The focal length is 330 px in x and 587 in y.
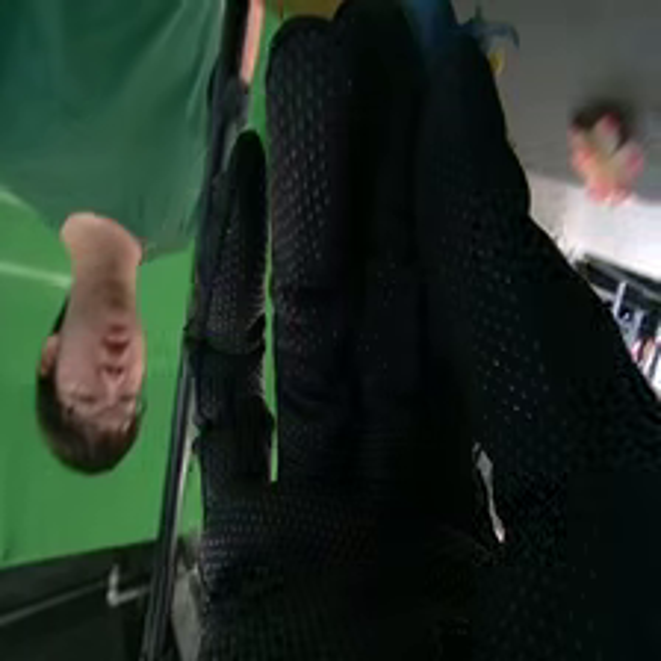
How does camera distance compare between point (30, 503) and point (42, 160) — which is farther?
point (30, 503)

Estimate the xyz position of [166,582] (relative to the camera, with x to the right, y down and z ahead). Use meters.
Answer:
(-0.187, 0.160, 0.370)

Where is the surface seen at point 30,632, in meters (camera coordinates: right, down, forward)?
(-1.880, 1.065, 2.063)

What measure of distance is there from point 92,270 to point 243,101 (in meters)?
0.486

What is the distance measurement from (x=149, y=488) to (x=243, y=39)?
1405 millimetres

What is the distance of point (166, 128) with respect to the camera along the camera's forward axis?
62.5cm

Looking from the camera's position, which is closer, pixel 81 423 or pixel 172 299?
pixel 81 423

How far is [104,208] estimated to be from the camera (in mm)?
610

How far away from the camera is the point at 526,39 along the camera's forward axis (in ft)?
0.632

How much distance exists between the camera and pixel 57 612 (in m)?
2.151

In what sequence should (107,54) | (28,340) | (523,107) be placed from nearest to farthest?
(523,107), (107,54), (28,340)

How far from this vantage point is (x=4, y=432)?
1.035 metres

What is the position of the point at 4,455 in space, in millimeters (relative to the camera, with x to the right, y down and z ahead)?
(-1037, 226, 1045)

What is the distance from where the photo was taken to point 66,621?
2133 millimetres

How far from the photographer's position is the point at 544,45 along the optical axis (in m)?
0.190

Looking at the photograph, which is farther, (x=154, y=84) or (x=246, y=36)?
(x=154, y=84)

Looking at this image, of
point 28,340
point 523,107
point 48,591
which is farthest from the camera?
point 48,591

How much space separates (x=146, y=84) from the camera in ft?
1.858

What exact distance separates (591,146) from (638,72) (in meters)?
0.046

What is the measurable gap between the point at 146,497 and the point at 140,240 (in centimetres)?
97.2

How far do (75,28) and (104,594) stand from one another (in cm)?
247.0

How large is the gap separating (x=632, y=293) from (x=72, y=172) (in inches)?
90.66

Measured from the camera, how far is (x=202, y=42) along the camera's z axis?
62.7 centimetres
